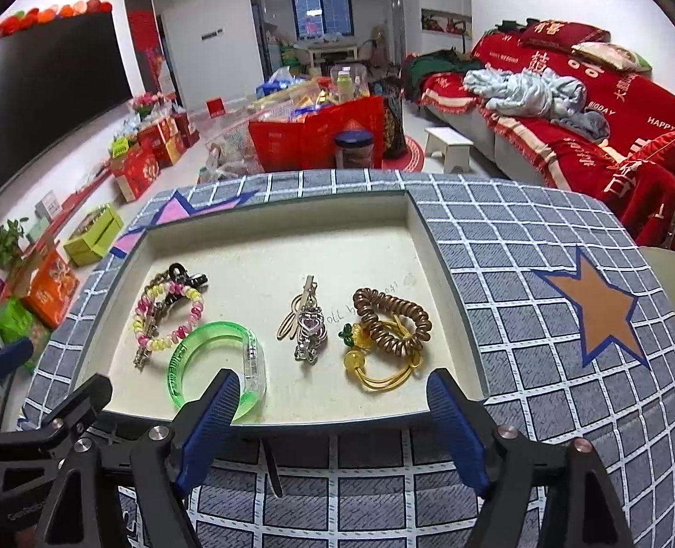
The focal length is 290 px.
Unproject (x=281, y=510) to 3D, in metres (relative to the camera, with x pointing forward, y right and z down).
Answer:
(0.122, -0.031, 0.132)

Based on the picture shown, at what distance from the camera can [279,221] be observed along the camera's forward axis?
0.285m

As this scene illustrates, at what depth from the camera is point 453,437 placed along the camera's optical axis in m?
0.076

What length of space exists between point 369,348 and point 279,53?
20.327ft

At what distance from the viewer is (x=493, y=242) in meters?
0.265

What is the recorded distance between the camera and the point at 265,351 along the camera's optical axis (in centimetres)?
19.7

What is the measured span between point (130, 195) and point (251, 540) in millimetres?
2275

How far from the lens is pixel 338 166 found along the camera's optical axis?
0.685 meters

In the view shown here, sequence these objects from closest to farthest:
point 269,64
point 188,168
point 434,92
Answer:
point 434,92 → point 188,168 → point 269,64

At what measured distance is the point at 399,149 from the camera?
852 mm

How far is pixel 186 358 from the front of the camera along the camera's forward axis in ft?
0.626

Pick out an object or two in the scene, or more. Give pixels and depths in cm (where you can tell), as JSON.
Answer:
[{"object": "red-covered sofa", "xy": [634, 114]}, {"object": "clothed table", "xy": [553, 306], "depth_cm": 20.5}, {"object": "green bangle", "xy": [212, 353]}, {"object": "silver heart pendant", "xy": [311, 329], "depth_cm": 19.3}, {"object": "shallow cream tray", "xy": [292, 254], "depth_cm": 26.6}]

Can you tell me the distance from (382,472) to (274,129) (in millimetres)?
689

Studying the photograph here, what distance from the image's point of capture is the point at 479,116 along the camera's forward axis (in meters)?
1.262

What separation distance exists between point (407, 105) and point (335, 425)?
321.6cm

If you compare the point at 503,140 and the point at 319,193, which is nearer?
the point at 319,193

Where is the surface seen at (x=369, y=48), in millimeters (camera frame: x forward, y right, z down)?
(4295, 631, -4324)

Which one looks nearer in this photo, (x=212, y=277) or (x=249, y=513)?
(x=249, y=513)
